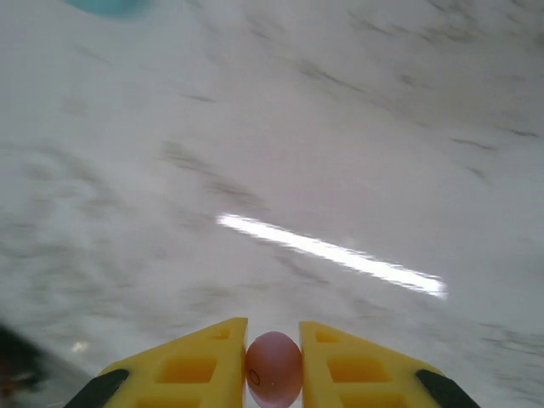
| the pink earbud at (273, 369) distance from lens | 3 inches. |
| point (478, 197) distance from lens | 6 inches. |
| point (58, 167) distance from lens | 10 inches. |
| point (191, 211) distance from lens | 8 inches. |
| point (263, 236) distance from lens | 8 inches. |
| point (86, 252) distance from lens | 11 inches. |
